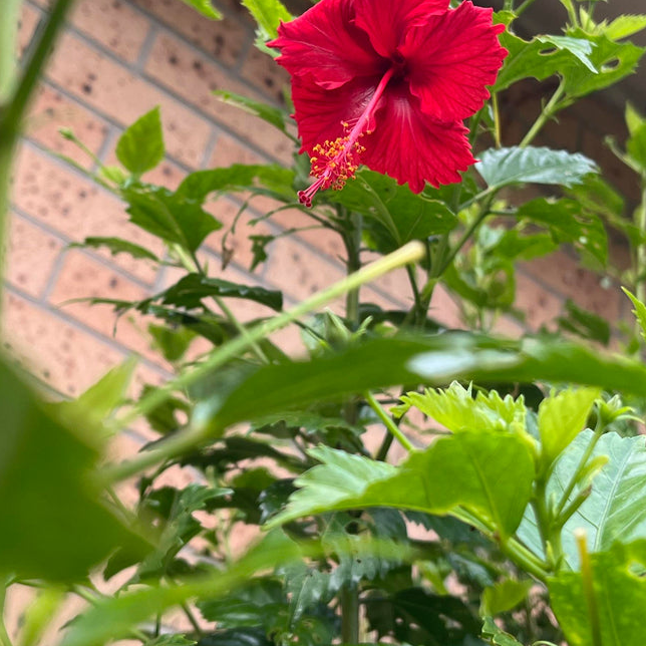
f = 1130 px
Along the camera's viewing axis, the red hibiscus flower at pixel (389, 75) is 21.6 inches out.
Behind the green leaf at pixel (423, 368), at a greater camera distance, sits the pistil at pixel (343, 149), by 11.2 inches.
Measured from the camera, the closer of the point at (531, 239) and the point at (21, 446) is the point at (21, 446).
